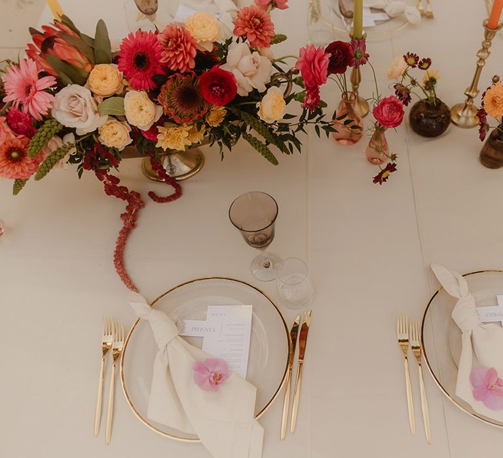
The glass charger plate at (195, 309) has a width of 0.31 m.
Physically, the gold knife at (289, 377) is about 0.22 m in length.
Along the camera's viewing axis, the gold fork at (116, 355) is 1.35 m out.
Measured along its longest side, the smoked grey wine glass at (257, 229) is about 0.17 m.
The distance from the camera to the smoked grey wine glass at (257, 229) comes out to 1.34 m.
